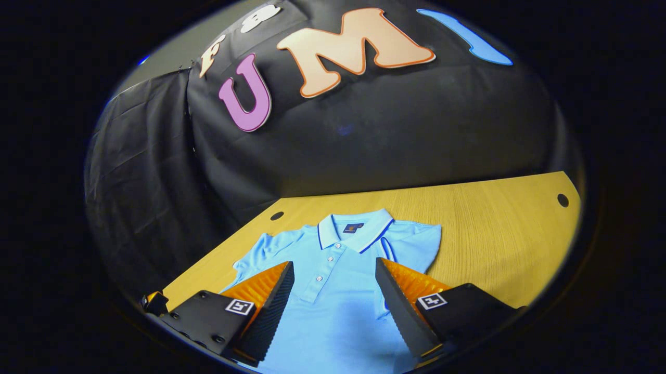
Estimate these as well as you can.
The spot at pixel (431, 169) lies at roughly 358 millimetres from the camera.
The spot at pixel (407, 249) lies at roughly 230 millimetres from the camera.
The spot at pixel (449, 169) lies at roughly 330 millimetres from the camera.
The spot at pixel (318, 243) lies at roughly 338 millimetres from the camera.
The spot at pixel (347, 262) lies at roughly 261 millimetres from the camera.
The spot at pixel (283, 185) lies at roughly 618 millimetres from the camera.
